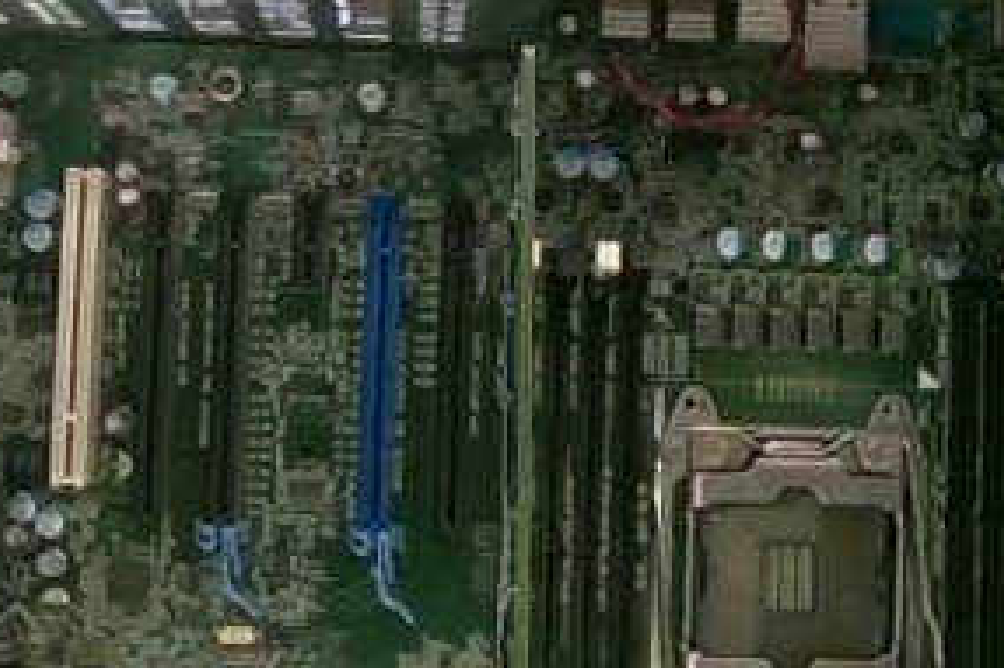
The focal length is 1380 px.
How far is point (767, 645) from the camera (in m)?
0.378
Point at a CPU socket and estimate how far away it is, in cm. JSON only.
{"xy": [788, 529], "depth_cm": 38.0}
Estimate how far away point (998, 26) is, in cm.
37.2
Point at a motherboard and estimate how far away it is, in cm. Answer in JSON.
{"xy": [627, 379], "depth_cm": 38.3}
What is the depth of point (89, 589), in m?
0.376
